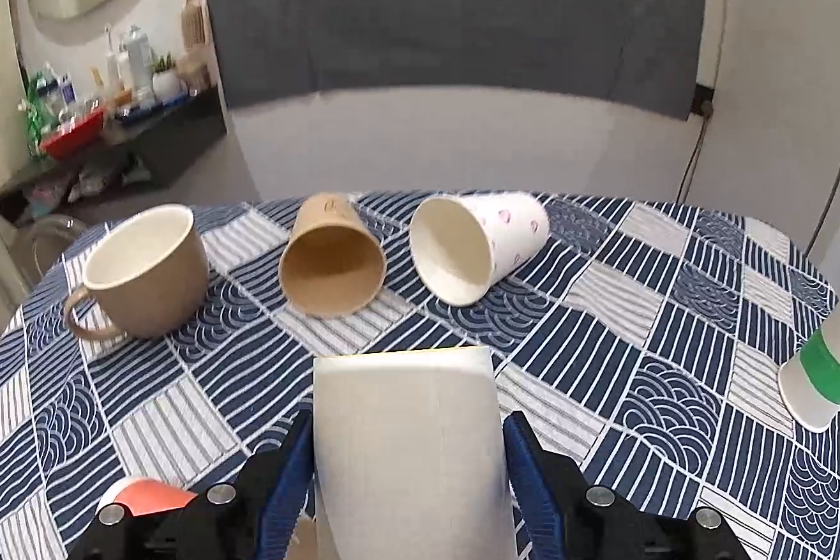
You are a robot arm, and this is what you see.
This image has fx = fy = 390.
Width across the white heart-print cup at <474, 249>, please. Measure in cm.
The estimated width of the white heart-print cup at <474, 249> is 6.6 cm.
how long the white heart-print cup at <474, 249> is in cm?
Based on the photo, the length of the white heart-print cup at <474, 249> is estimated at 9.9 cm.
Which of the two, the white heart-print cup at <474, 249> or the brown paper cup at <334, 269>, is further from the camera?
Of the white heart-print cup at <474, 249> and the brown paper cup at <334, 269>, the one sitting further away is the brown paper cup.
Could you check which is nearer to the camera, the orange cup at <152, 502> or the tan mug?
In this photo, of the orange cup at <152, 502> and the tan mug, the one closer to the camera is the orange cup.
